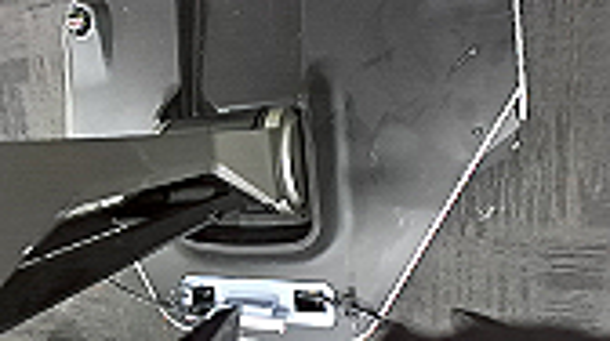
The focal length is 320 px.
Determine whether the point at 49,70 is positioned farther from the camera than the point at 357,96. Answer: Yep.
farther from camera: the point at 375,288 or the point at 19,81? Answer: The point at 19,81.
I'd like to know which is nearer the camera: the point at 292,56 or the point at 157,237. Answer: The point at 157,237.
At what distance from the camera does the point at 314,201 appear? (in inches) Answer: 15.0in.
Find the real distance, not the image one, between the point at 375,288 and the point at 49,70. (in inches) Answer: 41.6in.
